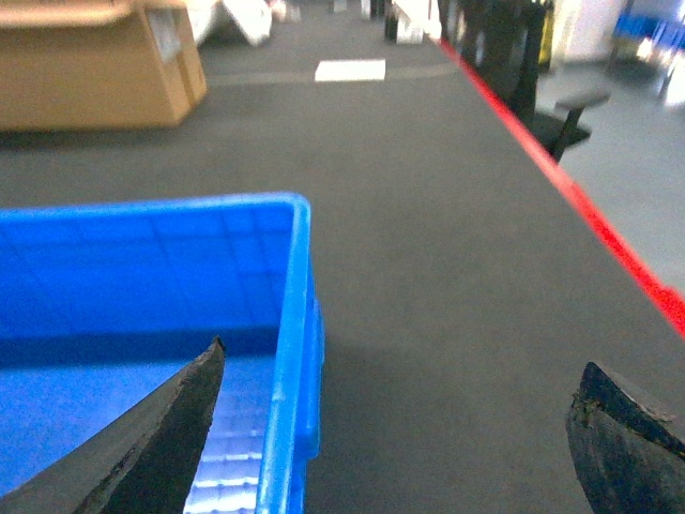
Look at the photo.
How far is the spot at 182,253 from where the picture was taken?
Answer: Depth: 39.3 cm.
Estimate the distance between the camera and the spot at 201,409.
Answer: About 9.0 cm from the camera.
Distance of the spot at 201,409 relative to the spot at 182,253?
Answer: Close to 32.9 cm.
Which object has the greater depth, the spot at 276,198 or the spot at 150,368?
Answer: The spot at 150,368 lies farther out.
